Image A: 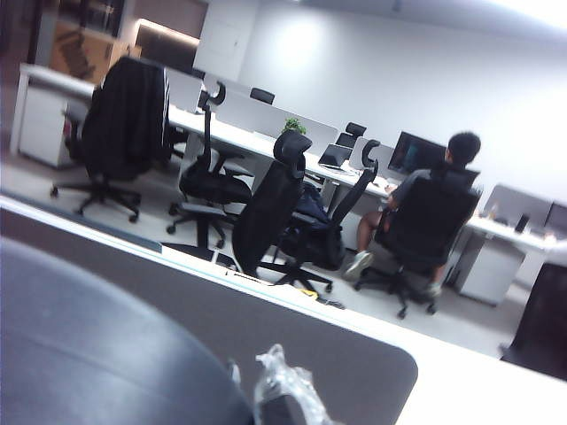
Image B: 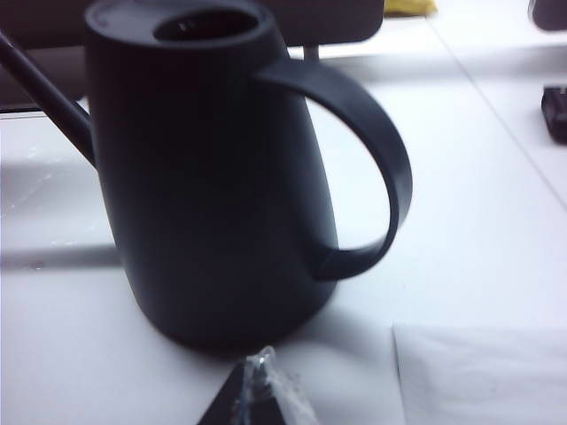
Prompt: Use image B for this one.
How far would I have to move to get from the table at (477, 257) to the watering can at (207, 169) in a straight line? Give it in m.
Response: 0.20 meters

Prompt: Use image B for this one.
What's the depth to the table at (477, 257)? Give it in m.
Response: 0.28 meters

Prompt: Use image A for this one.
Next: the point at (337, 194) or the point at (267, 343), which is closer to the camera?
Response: the point at (267, 343)

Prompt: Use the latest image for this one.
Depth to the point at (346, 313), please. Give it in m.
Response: 0.25 meters

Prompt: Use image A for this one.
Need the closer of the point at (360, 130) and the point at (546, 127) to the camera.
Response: the point at (546, 127)

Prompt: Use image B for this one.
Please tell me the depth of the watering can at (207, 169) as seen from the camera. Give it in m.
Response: 0.18 meters

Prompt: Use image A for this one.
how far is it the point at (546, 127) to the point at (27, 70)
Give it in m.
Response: 4.71 meters

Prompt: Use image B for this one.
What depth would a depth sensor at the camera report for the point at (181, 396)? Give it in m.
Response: 0.22 meters

